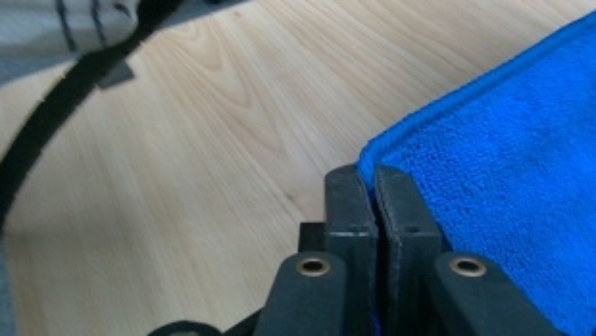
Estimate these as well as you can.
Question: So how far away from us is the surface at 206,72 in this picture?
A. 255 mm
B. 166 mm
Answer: A. 255 mm

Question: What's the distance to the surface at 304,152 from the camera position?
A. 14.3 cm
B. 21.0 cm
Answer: B. 21.0 cm

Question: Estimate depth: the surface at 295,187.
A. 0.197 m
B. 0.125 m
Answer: A. 0.197 m

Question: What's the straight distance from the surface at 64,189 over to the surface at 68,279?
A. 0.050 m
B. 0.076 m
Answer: A. 0.050 m

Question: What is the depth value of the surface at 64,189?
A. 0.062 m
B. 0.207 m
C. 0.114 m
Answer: B. 0.207 m

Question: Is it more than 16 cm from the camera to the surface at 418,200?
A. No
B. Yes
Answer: A. No

